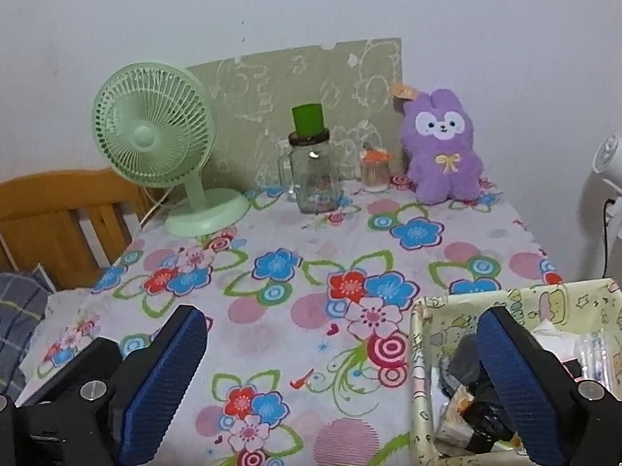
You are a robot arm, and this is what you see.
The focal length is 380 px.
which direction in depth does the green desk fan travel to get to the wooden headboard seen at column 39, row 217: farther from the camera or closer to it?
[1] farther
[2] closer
[1]
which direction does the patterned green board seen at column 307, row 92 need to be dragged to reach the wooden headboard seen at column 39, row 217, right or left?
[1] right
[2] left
[2]
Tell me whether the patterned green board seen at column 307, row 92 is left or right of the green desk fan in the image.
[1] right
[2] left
[1]
